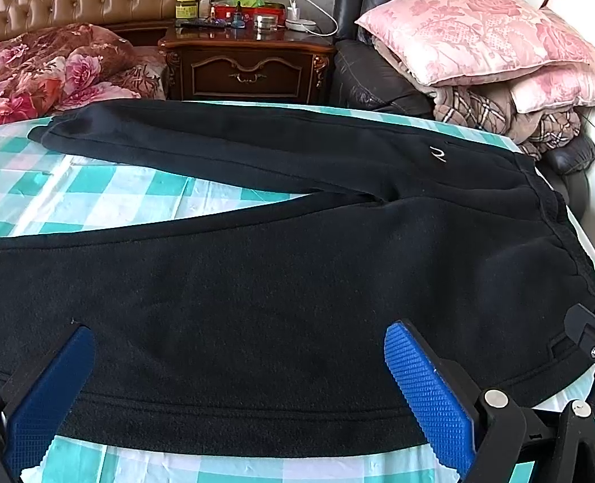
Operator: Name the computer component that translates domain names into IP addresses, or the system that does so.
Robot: The Domain Name System (DNS)
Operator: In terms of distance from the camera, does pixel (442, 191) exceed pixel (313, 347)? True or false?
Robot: true
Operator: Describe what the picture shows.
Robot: A pair of black pants lies spread on a teal and white checked cloth, with blue-padded gripper fingers in front and a wooden nightstand, floral bedding and pink pillows behind.
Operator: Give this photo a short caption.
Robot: Black pants laid out before a gripper
